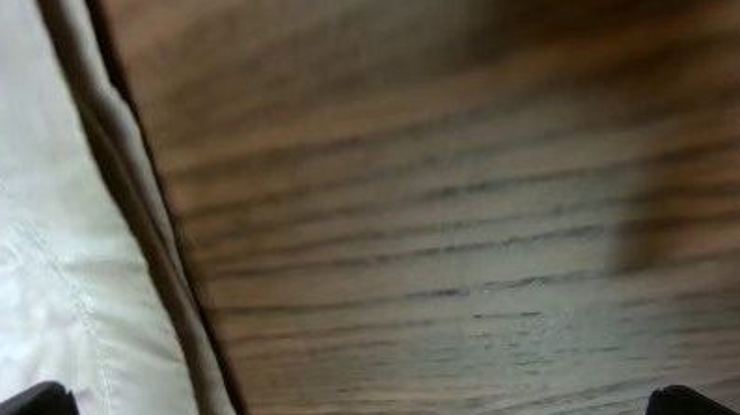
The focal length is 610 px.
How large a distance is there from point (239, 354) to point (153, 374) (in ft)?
0.084

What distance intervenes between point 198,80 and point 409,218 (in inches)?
1.88

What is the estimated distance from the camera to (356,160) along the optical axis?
0.114 m

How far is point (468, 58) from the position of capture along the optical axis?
10.1 centimetres

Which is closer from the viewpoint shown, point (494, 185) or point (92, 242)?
point (494, 185)

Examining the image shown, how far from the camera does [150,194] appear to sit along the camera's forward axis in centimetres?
12.6

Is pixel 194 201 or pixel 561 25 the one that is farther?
pixel 194 201

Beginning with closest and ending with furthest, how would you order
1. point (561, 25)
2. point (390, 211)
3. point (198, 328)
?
1. point (561, 25)
2. point (390, 211)
3. point (198, 328)

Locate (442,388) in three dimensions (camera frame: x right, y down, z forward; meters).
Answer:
(0.016, 0.041, 0.137)

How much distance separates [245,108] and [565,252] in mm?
66

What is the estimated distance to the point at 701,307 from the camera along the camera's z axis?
0.114 m

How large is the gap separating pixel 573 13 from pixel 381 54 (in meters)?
0.032

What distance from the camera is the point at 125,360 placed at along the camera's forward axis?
0.151m

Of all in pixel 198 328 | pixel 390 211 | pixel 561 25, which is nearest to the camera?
pixel 561 25

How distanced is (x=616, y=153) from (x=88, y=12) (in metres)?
0.098

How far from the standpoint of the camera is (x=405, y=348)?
0.133m

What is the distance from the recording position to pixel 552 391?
0.430 ft

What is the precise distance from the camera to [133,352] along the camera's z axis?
0.150 m

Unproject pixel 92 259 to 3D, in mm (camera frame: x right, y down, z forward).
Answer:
(-63, 12, 136)

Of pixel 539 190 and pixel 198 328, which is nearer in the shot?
pixel 539 190

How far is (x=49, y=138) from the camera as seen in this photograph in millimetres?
124

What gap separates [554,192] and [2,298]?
13.3cm

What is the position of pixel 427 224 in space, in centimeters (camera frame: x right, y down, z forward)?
(1.1, 0.3, 11.7)
